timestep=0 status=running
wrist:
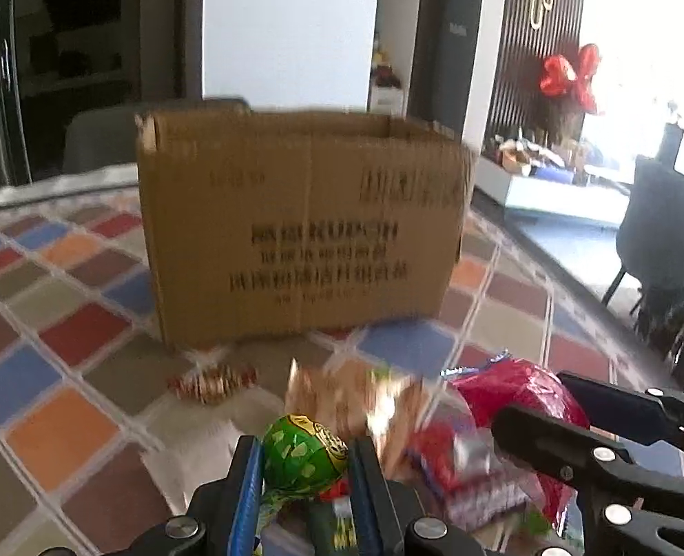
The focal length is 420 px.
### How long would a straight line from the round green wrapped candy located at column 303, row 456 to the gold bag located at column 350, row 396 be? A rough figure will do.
122 millimetres

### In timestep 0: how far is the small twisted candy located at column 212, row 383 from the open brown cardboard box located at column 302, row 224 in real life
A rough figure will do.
118 millimetres

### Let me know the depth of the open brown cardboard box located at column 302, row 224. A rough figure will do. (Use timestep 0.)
273 millimetres

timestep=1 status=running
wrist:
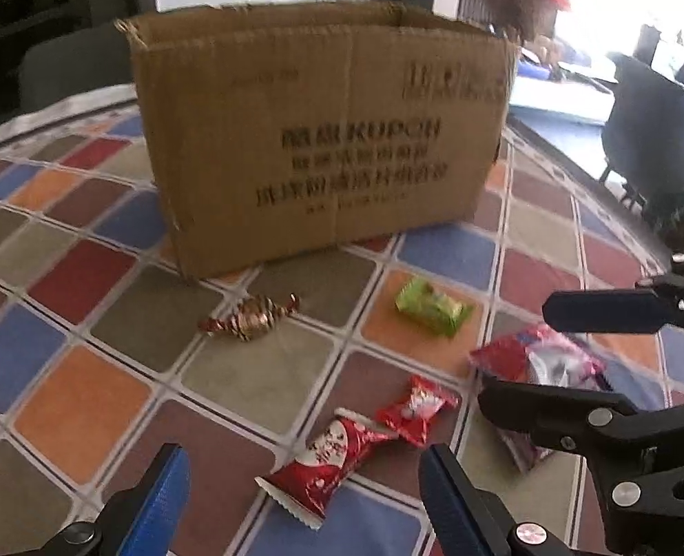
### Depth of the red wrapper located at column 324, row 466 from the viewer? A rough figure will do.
166 millimetres

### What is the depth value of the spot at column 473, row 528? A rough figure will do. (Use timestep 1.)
73 millimetres

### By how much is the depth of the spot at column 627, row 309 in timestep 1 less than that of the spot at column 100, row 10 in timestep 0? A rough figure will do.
2318 millimetres

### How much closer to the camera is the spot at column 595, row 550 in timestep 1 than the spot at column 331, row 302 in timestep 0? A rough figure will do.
162 millimetres

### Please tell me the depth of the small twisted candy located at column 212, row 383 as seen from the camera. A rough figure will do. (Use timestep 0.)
257 millimetres

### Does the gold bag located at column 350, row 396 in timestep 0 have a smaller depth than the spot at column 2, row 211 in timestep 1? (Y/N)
Y

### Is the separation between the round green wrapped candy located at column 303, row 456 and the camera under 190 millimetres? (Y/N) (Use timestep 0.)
Y

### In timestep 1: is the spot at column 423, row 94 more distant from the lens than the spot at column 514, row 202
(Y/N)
N

